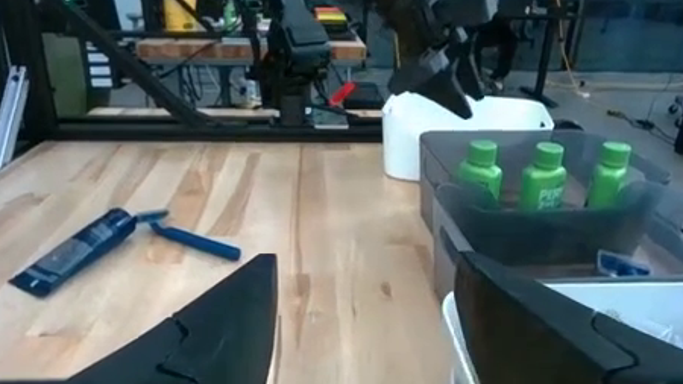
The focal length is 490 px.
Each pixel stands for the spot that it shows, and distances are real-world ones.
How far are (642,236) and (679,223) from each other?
4.7cm

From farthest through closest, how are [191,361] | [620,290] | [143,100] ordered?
[143,100], [620,290], [191,361]

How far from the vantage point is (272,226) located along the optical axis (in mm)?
491

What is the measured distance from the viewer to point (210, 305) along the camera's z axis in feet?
0.254

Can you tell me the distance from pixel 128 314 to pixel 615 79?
5102 mm

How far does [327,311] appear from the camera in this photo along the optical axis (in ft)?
1.220

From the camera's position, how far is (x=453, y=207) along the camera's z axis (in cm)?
39.3

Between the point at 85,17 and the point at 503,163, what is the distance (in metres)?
0.572

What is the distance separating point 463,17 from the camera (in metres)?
0.523

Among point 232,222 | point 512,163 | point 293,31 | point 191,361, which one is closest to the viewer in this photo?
point 191,361

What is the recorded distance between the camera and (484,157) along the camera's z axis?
41.5 centimetres

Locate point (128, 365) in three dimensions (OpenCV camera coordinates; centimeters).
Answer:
(-2.6, 2.1, 6.0)

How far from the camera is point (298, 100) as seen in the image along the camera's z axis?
2.344 feet

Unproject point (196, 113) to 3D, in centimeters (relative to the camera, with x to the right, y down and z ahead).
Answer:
(-21.4, -11.6, 72.4)

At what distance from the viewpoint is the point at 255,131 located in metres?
0.722

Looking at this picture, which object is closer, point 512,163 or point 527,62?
point 512,163

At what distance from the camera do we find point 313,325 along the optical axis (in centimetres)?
35.7

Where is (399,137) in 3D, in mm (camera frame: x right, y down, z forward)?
(68, -64, 585)

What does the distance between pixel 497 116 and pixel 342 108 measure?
9.77 inches

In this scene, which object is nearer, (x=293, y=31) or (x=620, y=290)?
(x=620, y=290)

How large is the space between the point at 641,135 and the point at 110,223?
3.961 metres

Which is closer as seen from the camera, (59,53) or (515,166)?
(515,166)

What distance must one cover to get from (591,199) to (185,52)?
1470mm
